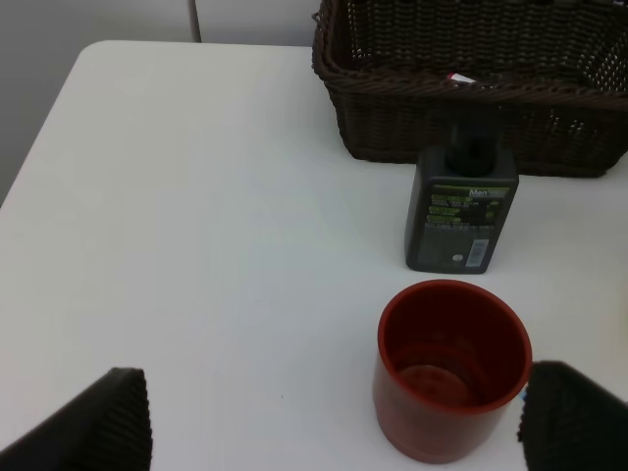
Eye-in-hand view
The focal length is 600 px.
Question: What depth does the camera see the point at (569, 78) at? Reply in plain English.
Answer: I'd say 605 mm.

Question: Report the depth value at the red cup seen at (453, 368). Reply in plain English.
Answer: The camera is 391 mm from the red cup seen at (453, 368).

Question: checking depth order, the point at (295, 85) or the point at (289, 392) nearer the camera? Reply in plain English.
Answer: The point at (289, 392), I think.

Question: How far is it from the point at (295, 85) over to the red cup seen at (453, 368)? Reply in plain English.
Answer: approx 340 mm

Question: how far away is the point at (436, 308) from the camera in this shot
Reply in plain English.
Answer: 361 mm from the camera.

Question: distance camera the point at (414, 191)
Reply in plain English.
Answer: Estimated at 413 mm.

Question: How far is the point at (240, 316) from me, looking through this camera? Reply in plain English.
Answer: About 427 mm from the camera.

